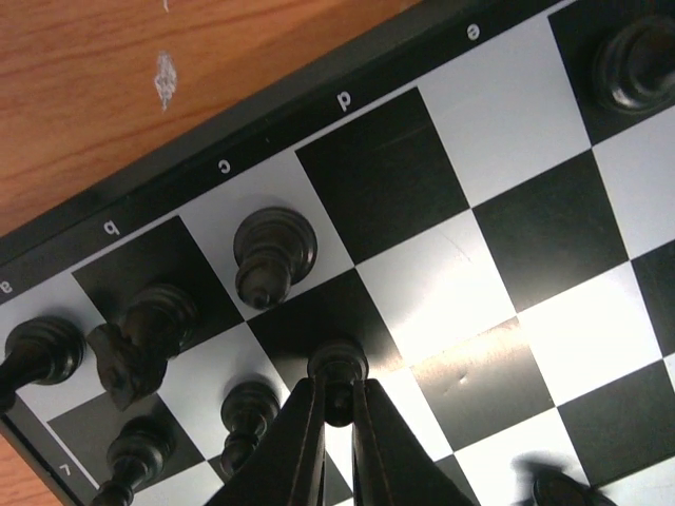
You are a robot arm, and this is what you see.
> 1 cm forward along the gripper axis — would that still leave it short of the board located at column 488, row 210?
yes
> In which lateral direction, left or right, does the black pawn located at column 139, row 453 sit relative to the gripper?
left
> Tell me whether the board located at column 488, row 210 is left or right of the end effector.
right
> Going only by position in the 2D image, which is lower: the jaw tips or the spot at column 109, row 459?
the spot at column 109, row 459
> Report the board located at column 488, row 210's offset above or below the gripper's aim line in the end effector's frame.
3.9 cm up
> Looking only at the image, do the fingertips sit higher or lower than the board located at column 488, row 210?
lower
